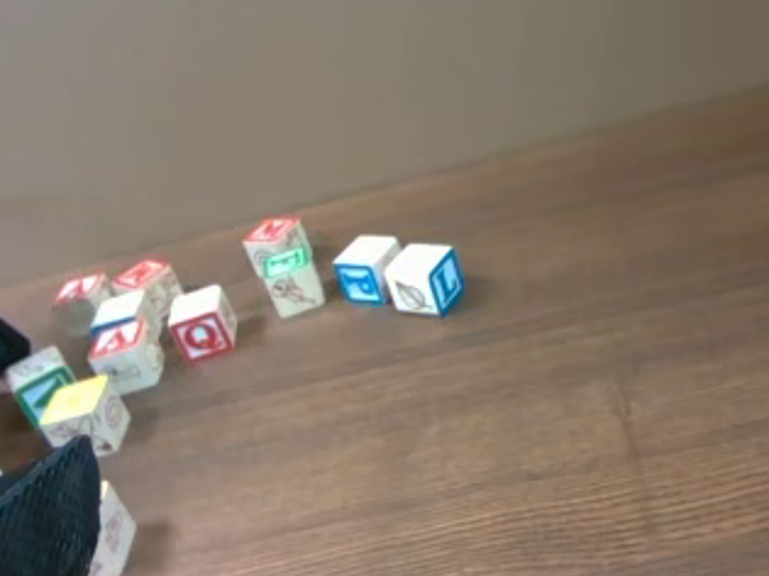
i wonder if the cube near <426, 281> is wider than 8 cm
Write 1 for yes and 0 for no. 0
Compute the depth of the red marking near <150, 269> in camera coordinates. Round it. Measured from the camera, the red marking near <150, 269> is 53 cm away.
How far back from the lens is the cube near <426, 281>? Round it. From the viewpoint of this photo, the cube near <426, 281> is 44 cm away.
